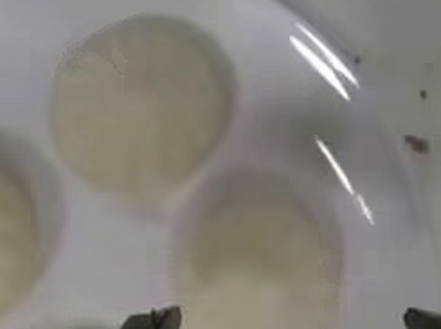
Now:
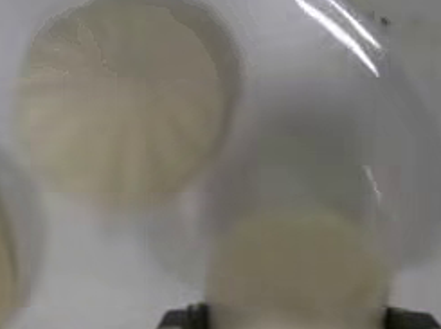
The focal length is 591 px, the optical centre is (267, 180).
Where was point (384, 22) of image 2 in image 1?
[357, 60]
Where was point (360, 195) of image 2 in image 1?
[330, 201]
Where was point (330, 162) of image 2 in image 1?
[306, 172]
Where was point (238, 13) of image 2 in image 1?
[238, 43]
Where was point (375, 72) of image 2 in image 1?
[348, 100]
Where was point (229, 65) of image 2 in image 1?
[228, 85]
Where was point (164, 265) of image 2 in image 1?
[163, 248]
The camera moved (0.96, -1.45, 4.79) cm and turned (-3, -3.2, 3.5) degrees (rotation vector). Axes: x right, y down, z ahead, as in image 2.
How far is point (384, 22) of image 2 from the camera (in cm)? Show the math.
Same point in image 1: (357, 60)
Lens distortion: small
Corrected for the turn = (357, 60) rotated by (3, 3.2, -3.5) degrees = (384, 20)
Disparity in y = 20 − 22 = -2 px, too small to triangulate
Depth by eye ≈ 27.9 cm
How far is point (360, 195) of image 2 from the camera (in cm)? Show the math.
Same point in image 1: (330, 201)
Lens distortion: small
Corrected for the turn = (330, 201) rotated by (3, 3.2, -3.5) degrees = (364, 165)
Disparity in y = 165 − 195 = -30 px
Pixels from centre = 165 − 180 = -15 px
Depth = (focal length × move down − pixels from centre × move ahead) ÷ disparity = (591 × (-1.45) − (-15) × 4.79) ÷ (-30) = (-856.95 − (-71.85)) ÷ (-30) = -785.1 ÷ (-30) = 26.2 cm
